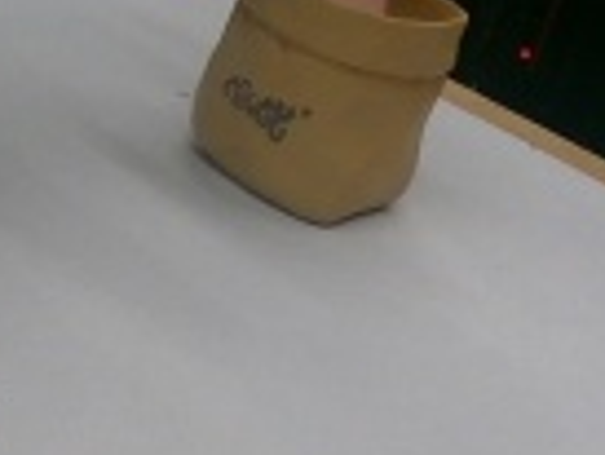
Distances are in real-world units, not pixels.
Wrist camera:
- dist the spot at pixel (x=404, y=307) to the spot at pixel (x=457, y=165)?
- About 13.8 cm.
- how far away is the pouch at pixel (x=324, y=90) from the camera in this shot
- About 32.0 cm.
- Could you tell me how far apart the spot at pixel (x=554, y=24) and the pouch at pixel (x=324, y=90) really are?
- About 169.0 cm.
- The spot at pixel (x=554, y=24) nearer to the lens than the spot at pixel (x=457, y=165)? True or false?
- False.
- How far away does the spot at pixel (x=602, y=2) sit from the point where this was shot?
- About 182.4 cm.
